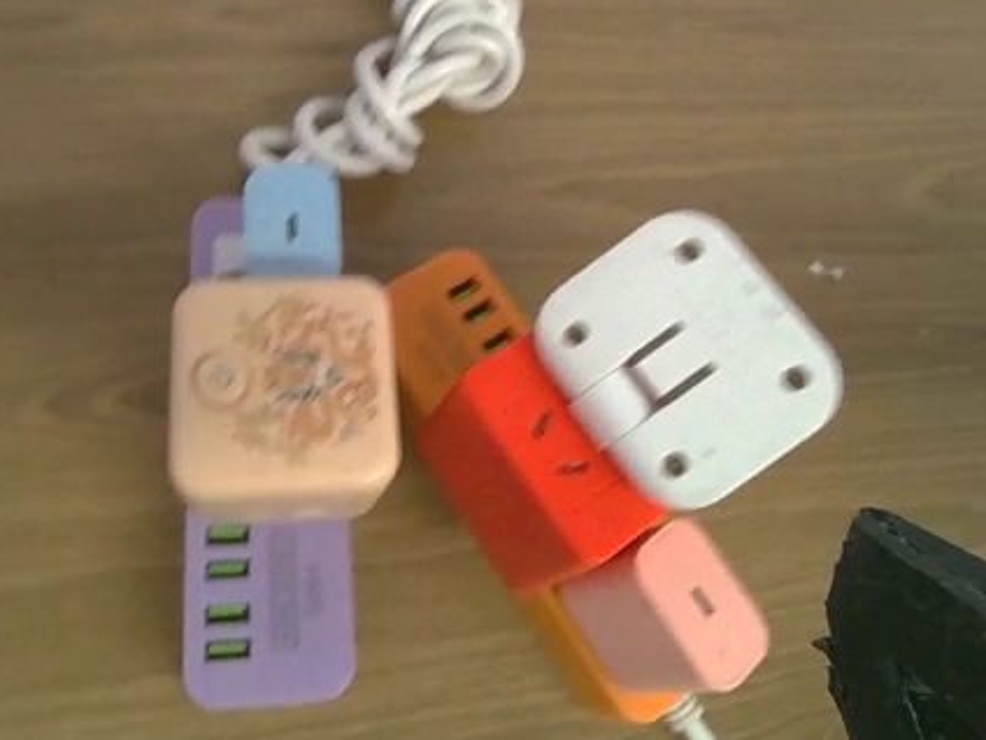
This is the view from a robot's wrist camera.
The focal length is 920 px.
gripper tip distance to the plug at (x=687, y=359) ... 149 mm.
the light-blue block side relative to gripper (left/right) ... Left.
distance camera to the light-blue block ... 266 mm.
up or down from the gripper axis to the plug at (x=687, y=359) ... Down.
